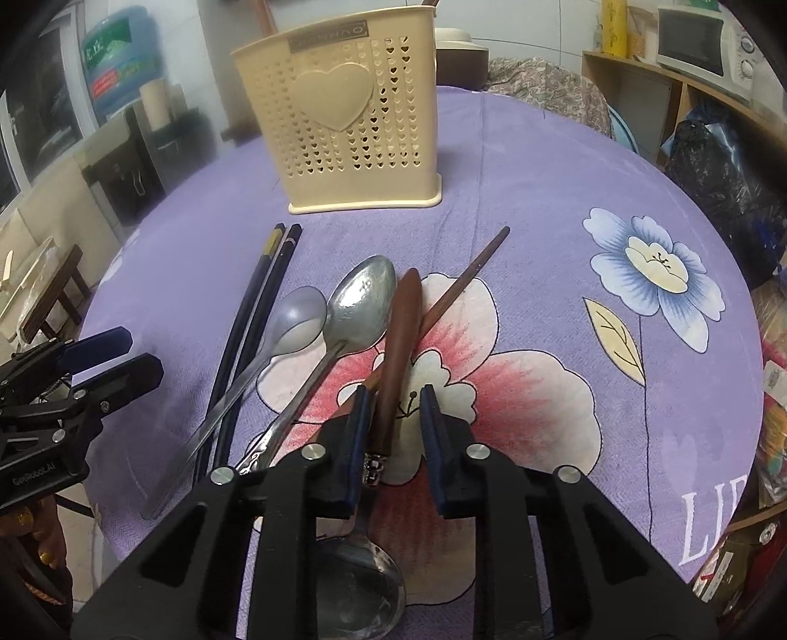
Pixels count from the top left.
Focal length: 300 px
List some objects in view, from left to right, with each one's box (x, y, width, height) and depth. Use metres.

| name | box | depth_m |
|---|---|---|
| silver metal spoon | [141, 287, 186, 232] | 0.167 |
| beige plastic utensil basket | [233, 6, 209, 208] | 0.165 |
| silver metal spoon | [236, 256, 161, 218] | 0.146 |
| brown wooden chopstick | [332, 226, 178, 191] | 0.157 |

